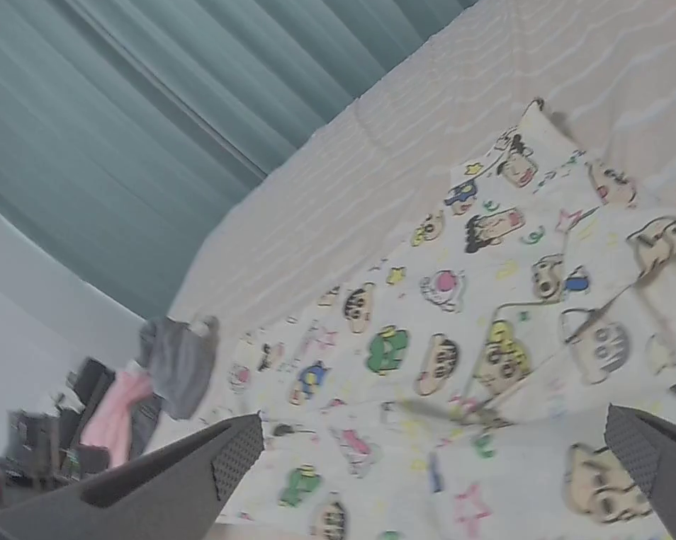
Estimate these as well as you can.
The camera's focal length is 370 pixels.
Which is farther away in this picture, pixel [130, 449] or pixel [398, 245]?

Pixel [130, 449].

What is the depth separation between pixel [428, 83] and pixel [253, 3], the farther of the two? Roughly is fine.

Roughly 54 centimetres.

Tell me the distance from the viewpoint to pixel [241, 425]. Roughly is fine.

Roughly 9 centimetres.

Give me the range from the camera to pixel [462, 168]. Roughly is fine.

Roughly 41 centimetres.

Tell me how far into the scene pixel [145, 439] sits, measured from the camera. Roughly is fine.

Roughly 76 centimetres.

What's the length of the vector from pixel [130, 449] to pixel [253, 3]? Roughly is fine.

Roughly 153 centimetres.

